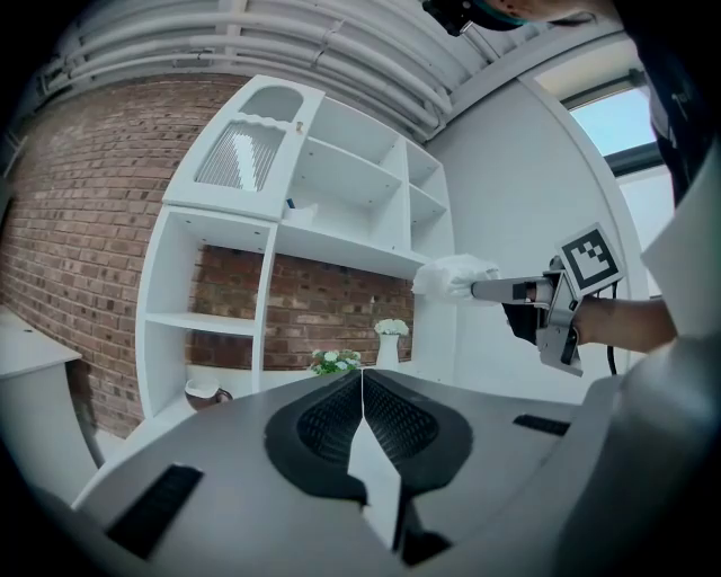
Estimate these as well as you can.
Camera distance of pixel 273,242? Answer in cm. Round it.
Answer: 35
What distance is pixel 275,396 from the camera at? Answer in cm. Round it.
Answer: 7
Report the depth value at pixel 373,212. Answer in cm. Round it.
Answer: 76
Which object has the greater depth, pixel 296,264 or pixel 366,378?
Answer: pixel 296,264
